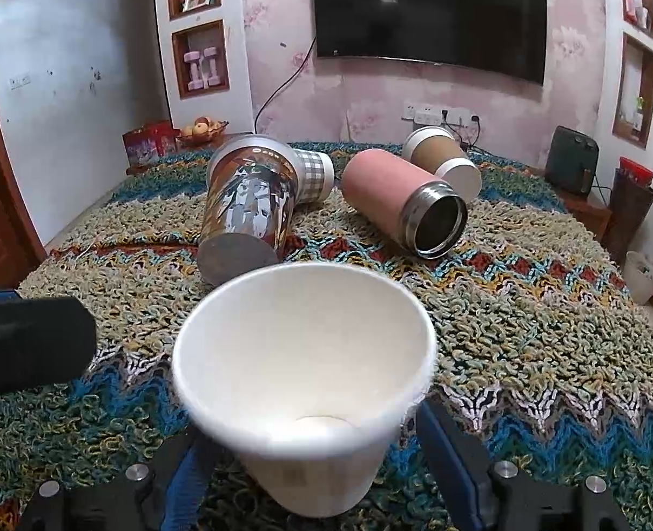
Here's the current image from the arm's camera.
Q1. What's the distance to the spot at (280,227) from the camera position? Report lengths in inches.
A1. 8.6 inches.

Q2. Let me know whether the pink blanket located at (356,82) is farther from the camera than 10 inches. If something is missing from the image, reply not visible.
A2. not visible

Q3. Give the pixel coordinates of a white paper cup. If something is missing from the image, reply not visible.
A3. (304,367)

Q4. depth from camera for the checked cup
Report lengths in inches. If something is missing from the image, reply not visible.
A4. 12.0 inches.

